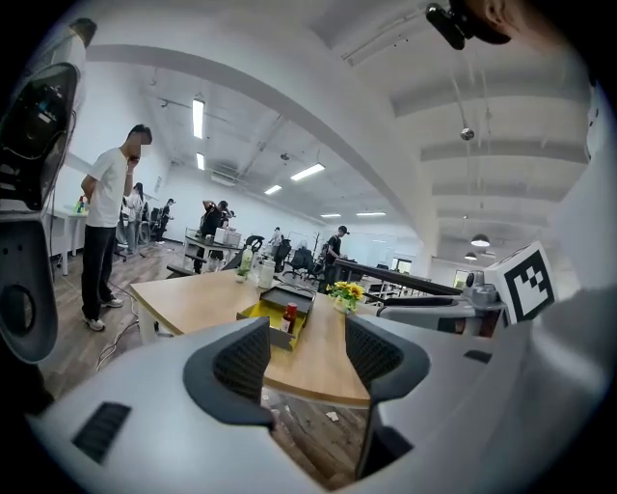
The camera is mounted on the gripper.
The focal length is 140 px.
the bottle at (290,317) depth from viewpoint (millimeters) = 425
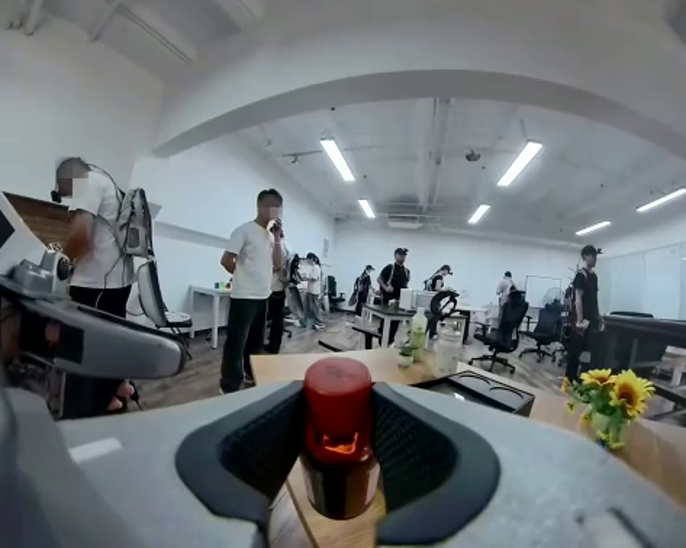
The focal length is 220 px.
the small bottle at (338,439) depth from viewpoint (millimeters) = 88
